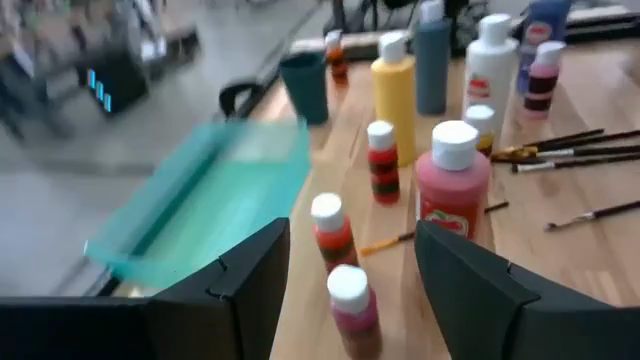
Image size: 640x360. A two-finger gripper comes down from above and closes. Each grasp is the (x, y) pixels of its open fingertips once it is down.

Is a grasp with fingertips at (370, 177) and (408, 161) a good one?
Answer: No

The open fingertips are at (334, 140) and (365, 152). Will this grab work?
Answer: No

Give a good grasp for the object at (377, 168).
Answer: [[363, 160], [400, 145]]

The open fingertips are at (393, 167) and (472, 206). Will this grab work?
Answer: No

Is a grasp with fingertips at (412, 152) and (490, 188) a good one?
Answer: Yes

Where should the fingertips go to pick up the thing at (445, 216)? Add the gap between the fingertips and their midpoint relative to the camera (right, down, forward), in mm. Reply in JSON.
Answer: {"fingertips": [[413, 204], [483, 138]], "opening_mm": 87, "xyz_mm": [90, -9, 226]}

